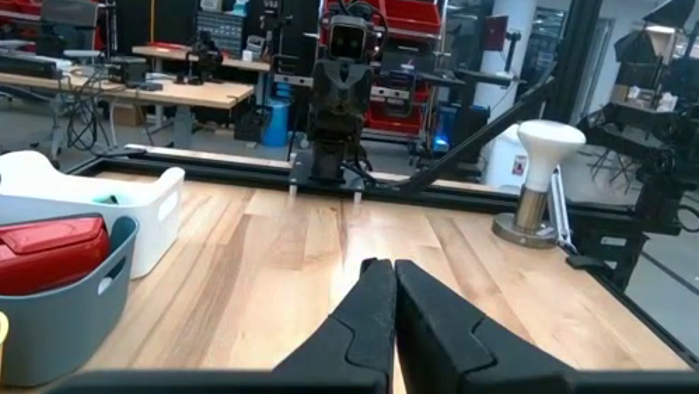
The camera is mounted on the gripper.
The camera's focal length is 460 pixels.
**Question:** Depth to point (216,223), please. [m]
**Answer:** 0.598 meters.

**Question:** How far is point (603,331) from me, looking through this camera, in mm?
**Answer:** 465 millimeters.

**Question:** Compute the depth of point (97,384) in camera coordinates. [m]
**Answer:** 0.035 meters.

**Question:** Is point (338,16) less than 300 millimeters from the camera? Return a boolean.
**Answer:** False

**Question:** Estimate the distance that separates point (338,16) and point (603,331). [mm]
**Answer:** 487 millimeters.

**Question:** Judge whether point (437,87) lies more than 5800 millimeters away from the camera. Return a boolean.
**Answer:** False

